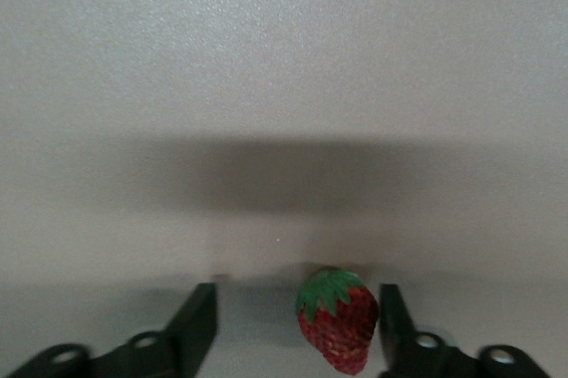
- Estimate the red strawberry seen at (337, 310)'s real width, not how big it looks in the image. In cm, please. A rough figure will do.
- 3 centimeters
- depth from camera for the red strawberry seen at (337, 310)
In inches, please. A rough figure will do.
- 5 inches
